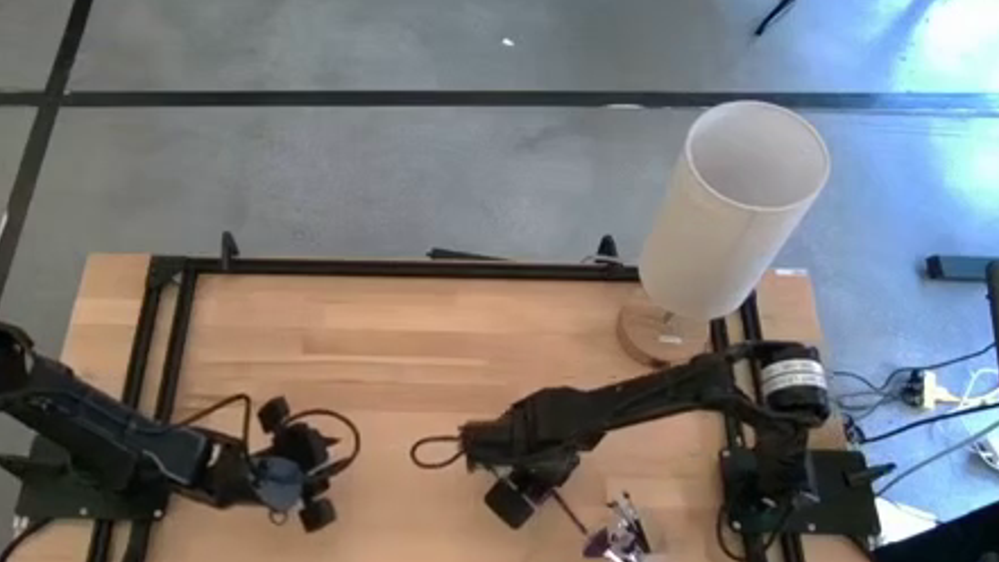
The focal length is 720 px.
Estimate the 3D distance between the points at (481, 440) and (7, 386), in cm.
51.7
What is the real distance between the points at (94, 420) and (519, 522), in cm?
52.9
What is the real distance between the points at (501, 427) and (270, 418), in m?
0.313
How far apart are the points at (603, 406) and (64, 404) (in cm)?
55.3
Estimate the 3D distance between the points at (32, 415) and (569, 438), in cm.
58.7
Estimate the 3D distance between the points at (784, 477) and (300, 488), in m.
0.616
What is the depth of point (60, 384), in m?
0.716
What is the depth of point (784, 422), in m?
0.692
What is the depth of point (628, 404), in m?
0.751
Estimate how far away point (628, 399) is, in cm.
75.3
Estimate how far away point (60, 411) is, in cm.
71.9
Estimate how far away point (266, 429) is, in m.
0.979
